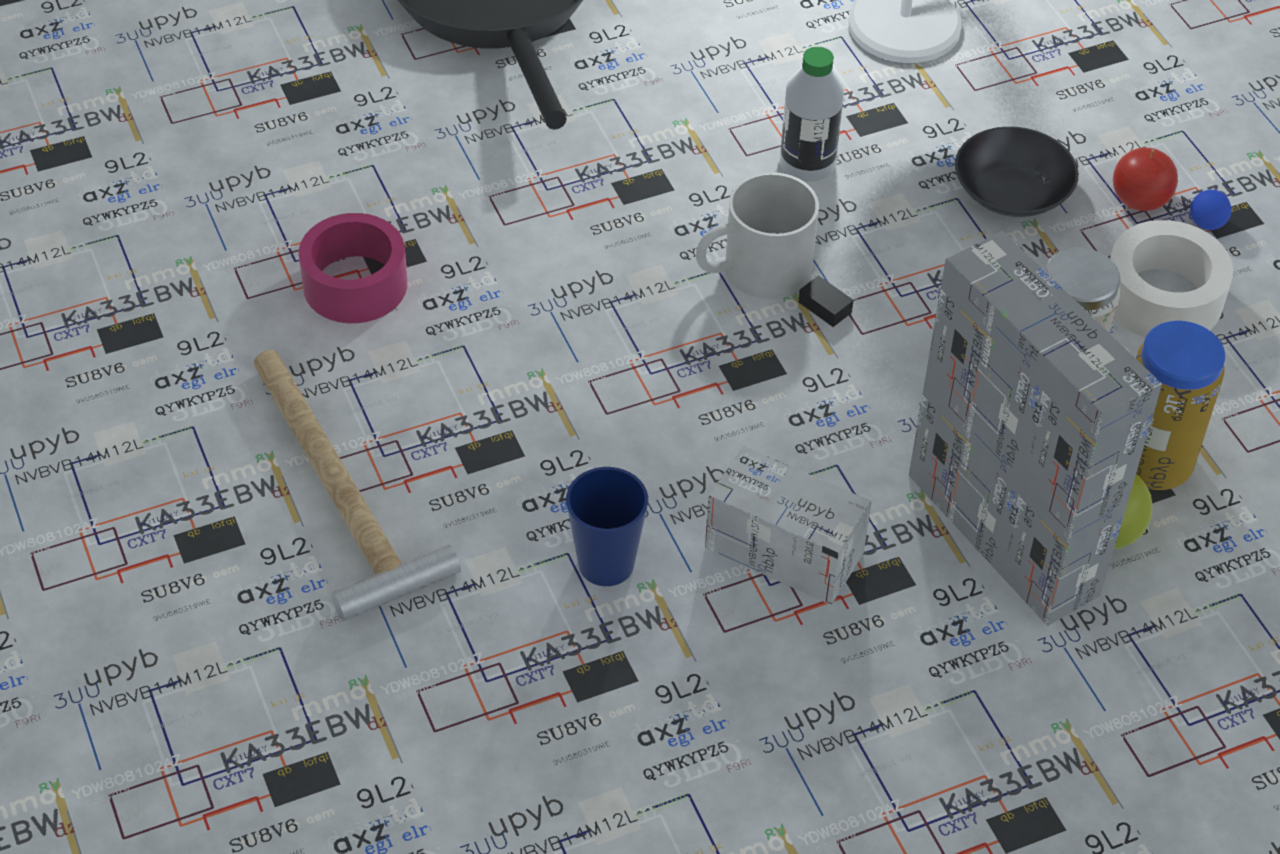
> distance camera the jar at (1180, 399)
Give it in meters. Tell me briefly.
Maybe 2.01 metres.
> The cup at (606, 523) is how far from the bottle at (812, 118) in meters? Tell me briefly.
They're about 0.50 metres apart.
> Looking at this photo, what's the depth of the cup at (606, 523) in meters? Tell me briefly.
Roughly 2.05 metres from the viewpoint.
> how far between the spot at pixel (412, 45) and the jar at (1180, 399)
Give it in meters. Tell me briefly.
Close to 0.93 metres.
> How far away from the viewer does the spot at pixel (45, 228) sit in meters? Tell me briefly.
Roughly 2.30 metres from the viewpoint.
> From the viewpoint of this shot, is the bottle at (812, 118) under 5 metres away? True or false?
True
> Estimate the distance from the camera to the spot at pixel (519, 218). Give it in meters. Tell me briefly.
Its depth is about 2.32 metres.
